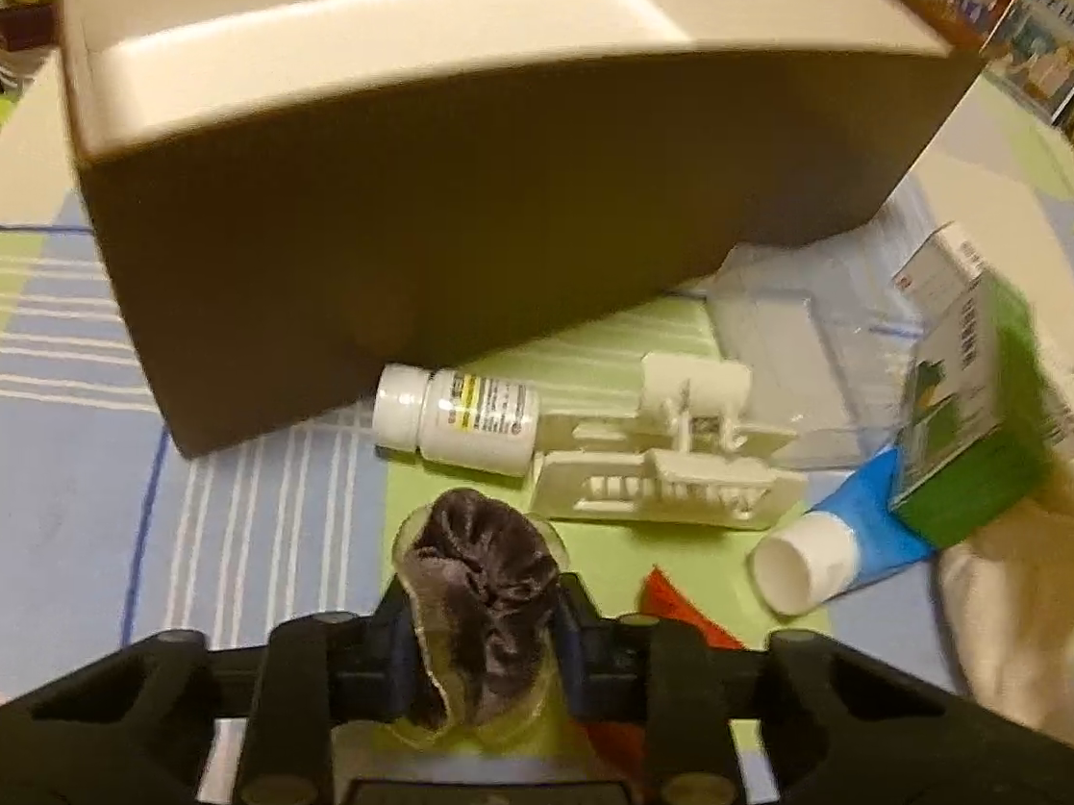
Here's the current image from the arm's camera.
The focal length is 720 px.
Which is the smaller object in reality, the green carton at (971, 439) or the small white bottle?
small white bottle

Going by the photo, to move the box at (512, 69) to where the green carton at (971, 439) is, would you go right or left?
right

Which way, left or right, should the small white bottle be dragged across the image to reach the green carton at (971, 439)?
right

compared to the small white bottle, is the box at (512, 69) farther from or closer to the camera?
closer

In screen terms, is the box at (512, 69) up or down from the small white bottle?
up

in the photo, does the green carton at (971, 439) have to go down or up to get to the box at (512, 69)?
up

